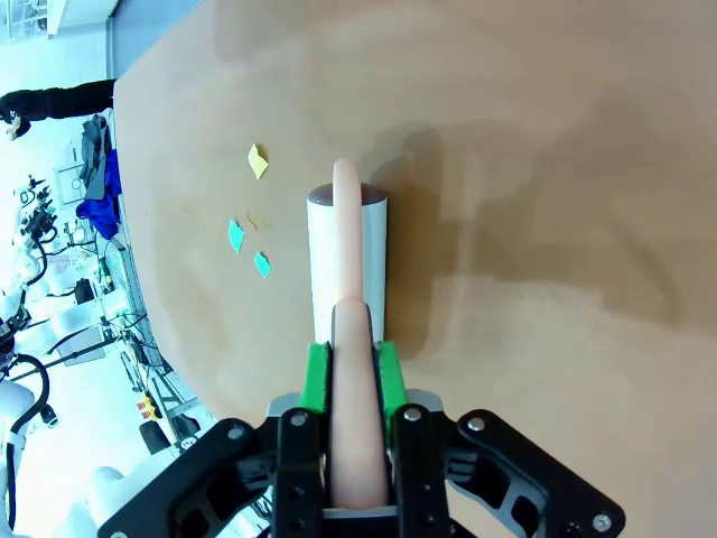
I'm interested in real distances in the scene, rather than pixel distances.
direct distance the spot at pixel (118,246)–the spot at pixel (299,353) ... 162 cm
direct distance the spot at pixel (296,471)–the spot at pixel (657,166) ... 15 cm
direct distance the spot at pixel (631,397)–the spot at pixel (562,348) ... 4 cm
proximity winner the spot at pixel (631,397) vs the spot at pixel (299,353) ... The spot at pixel (631,397)
